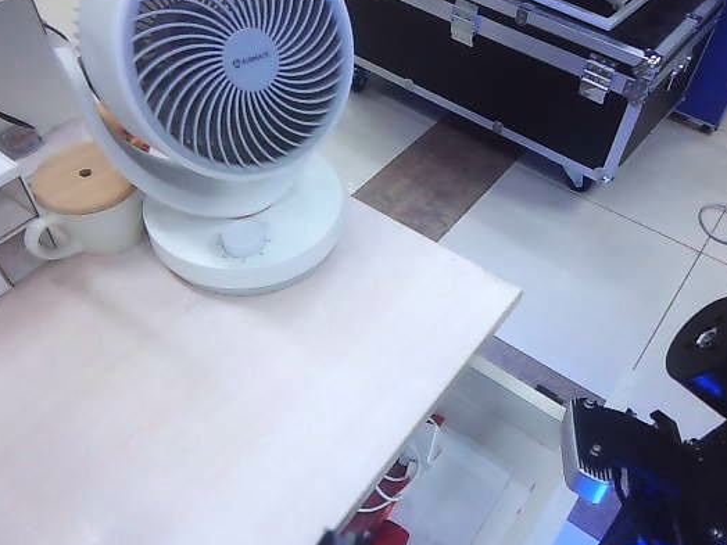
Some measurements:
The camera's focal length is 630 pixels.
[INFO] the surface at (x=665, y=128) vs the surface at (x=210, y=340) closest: The surface at (x=210, y=340)
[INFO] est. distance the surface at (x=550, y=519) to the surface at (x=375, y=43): 1787 mm
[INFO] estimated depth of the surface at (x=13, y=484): 525 mm
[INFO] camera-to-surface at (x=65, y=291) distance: 655 mm
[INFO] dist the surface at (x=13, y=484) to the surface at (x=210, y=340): 195 mm
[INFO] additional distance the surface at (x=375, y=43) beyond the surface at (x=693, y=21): 430 mm
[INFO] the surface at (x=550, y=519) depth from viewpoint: 530 mm
